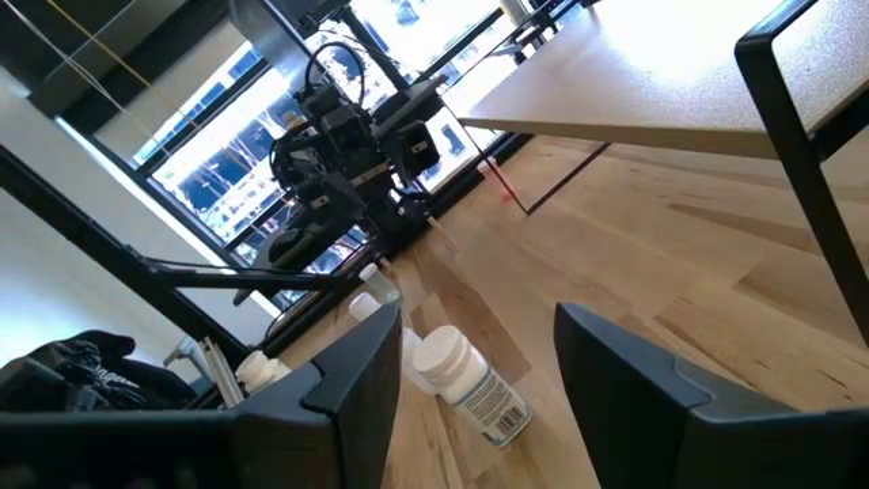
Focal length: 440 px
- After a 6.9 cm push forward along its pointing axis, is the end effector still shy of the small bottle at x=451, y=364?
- yes
